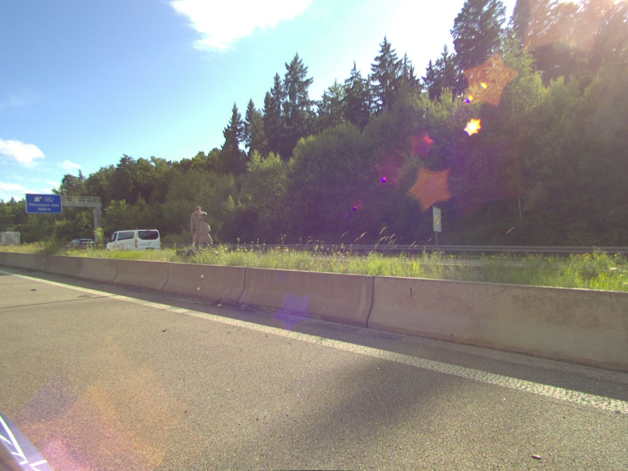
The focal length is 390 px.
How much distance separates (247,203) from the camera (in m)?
44.6

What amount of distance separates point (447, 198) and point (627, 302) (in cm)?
2579

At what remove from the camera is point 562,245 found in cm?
2356

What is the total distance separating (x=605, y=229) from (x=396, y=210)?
520 inches

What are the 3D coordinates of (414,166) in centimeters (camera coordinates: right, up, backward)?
(685, 459, -2657)

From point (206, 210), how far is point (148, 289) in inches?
114

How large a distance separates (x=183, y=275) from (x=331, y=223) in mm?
24155

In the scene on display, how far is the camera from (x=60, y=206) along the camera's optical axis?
64.5m

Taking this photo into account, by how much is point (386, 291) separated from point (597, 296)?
2.85 metres

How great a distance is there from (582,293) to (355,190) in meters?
27.5

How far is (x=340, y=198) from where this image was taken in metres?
32.4

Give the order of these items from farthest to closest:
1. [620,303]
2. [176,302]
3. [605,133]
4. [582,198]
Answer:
[582,198] > [605,133] > [176,302] > [620,303]

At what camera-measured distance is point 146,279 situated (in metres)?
12.1

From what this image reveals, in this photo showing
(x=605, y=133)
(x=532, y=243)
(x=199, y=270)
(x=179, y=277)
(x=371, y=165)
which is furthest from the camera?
(x=371, y=165)

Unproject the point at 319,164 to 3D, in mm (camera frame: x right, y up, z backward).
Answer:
(468, 6033, -34320)

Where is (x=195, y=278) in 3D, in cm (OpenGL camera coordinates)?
(-310, -108, -1028)

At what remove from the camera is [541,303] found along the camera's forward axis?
4909 millimetres

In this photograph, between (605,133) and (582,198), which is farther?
(582,198)

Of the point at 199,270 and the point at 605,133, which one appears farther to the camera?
the point at 605,133

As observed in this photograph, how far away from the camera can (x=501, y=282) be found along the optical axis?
18.7 feet

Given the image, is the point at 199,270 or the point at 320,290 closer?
the point at 320,290

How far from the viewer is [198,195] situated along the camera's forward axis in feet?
40.5

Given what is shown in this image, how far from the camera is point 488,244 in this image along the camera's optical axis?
86.8 feet
